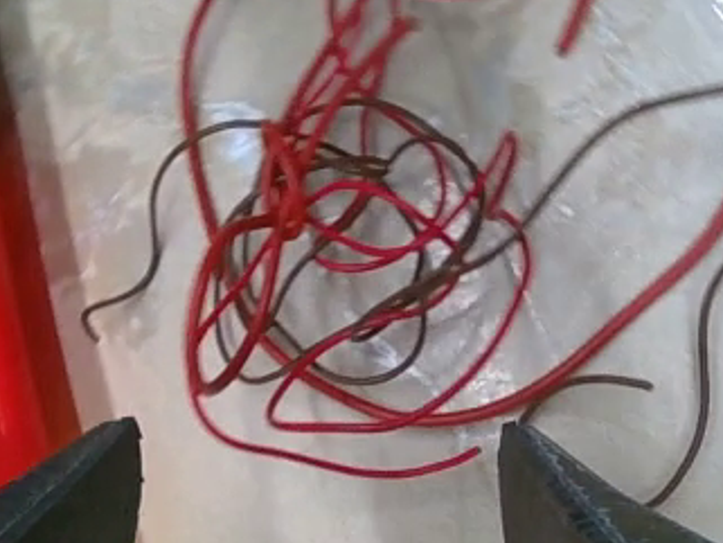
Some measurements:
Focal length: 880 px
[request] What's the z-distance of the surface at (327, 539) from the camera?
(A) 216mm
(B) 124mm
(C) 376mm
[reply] (A) 216mm
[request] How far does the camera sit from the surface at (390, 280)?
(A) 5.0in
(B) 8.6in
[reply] (B) 8.6in
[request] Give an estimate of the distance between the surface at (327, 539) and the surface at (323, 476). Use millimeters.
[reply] 16mm
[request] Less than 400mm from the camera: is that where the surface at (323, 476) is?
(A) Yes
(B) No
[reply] (A) Yes
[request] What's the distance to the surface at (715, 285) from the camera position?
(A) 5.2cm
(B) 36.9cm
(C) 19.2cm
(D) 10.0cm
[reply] (C) 19.2cm
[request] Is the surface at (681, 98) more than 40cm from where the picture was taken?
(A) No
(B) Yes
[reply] (A) No
